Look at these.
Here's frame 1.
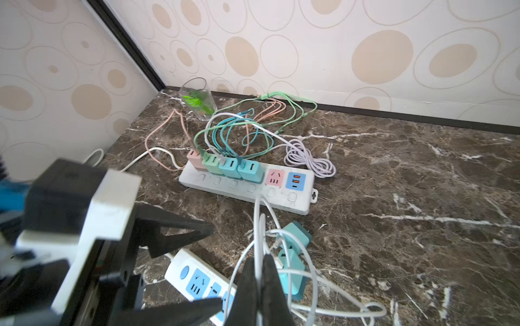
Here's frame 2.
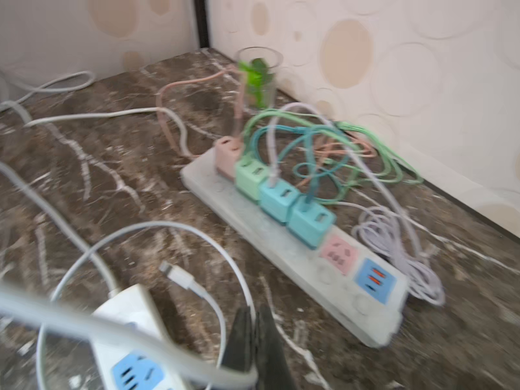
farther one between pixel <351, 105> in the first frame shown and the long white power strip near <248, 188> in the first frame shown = pixel <351, 105> in the first frame shown
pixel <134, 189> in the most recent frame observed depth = 31.8 centimetres
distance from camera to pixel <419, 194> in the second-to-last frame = 31.4 centimetres
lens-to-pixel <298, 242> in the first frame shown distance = 28.9 centimetres
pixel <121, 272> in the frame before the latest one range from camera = 14.0 centimetres
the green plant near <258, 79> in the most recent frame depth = 38.7 centimetres
